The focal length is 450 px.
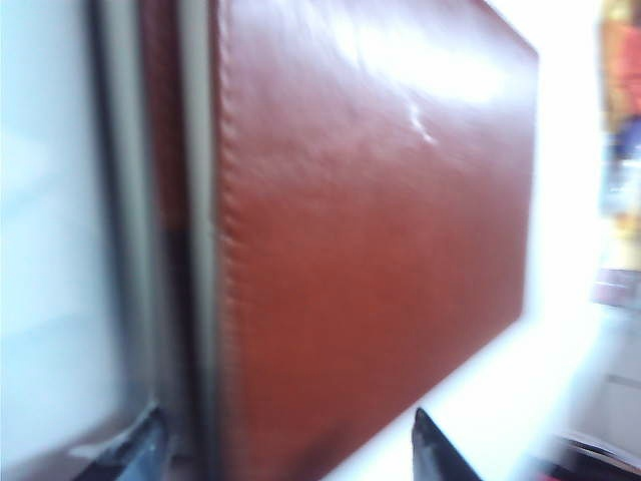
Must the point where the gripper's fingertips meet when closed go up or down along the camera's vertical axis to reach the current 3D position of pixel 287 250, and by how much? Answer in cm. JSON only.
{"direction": "up", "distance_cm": 3.6}

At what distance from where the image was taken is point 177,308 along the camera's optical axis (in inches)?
4.46

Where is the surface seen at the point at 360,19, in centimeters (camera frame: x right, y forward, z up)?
(0.9, 13.4, 6.5)

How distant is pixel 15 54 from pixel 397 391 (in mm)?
162

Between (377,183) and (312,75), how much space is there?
0.142 feet

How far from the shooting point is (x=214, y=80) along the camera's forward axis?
10.1 centimetres

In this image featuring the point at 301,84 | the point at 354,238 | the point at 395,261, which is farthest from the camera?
the point at 395,261

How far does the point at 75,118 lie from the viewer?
0.10 meters

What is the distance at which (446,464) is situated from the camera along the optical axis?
8.0cm

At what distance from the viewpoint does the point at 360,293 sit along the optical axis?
152mm

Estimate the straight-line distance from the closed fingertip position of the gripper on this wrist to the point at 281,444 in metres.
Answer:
0.04

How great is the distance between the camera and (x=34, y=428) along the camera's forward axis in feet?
0.33

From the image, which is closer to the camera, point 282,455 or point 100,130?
point 100,130

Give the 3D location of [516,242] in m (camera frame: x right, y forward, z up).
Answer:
(0.113, 0.276, 0.000)

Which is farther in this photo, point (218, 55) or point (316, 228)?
point (316, 228)

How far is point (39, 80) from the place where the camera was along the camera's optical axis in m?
0.09

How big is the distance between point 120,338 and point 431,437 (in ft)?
0.25

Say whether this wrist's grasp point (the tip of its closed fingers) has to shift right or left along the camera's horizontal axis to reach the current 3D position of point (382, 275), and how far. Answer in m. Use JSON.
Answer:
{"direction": "right", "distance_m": 0.028}

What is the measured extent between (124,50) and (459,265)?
16.2 cm

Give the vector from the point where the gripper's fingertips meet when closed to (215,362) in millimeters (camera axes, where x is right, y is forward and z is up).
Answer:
(-19, 19, 8)

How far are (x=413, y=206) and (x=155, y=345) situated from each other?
10.2cm

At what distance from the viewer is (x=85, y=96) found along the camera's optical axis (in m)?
0.10

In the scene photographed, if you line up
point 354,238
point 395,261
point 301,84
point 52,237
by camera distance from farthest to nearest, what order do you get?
point 395,261 → point 354,238 → point 301,84 → point 52,237

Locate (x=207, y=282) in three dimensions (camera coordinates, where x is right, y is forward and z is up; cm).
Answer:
(-2.9, 11.0, -1.0)

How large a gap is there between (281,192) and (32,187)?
0.06 metres

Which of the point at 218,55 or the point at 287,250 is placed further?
the point at 287,250

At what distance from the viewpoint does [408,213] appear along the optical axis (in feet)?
0.56
